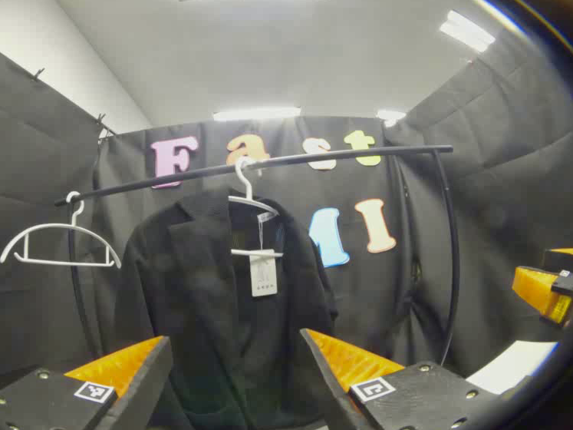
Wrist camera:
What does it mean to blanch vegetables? Boil them briefly, then cool them quickly.
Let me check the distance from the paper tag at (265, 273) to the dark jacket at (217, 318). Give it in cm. My estimate is 17.5 cm.
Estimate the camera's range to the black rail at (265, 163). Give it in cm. Close to 47.9 cm.
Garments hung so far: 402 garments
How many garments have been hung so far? 402 garments
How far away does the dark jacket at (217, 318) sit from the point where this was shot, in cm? Roughly 30.5 cm from the viewpoint.
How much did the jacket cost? I can't tell from the photo.
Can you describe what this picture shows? A dark jacket and white hangers are on a black clothes rail in front of black curtains with colourful letters, with orange-tipped gripper fingers at the bottom.
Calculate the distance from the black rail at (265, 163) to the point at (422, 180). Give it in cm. About 104.8 cm.
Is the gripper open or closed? It's open.
